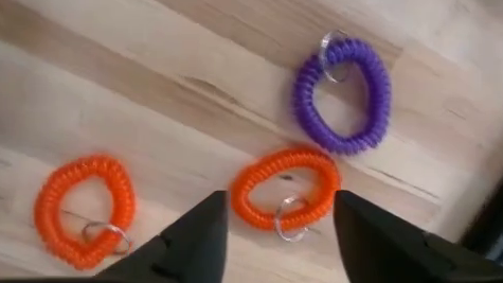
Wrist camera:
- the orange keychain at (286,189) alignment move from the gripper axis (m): 0.008 right; 0.030 down
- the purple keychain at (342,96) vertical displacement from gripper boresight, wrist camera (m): 0.018 up
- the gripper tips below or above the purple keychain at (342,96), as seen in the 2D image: below
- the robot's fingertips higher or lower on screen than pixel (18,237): higher
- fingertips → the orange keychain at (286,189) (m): 0.075
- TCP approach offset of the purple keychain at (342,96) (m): 0.075
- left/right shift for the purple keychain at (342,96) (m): 0.035 right
